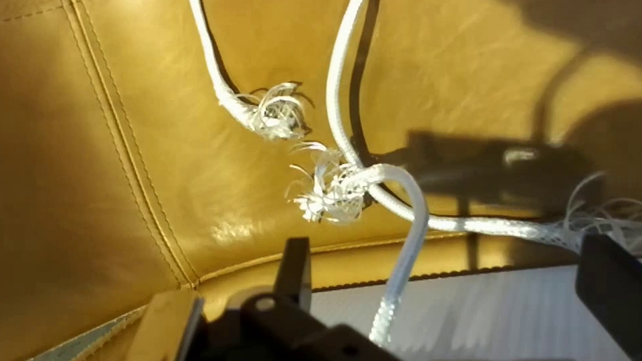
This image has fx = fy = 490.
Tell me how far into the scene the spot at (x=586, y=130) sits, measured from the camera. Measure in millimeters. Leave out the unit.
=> 236
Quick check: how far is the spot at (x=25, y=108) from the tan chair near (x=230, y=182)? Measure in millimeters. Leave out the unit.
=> 126
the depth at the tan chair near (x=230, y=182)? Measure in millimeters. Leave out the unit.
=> 335
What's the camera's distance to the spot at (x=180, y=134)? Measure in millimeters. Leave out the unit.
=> 340
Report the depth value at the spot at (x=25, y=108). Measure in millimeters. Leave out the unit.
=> 310
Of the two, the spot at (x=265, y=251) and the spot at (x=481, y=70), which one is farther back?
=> spot at (x=265, y=251)
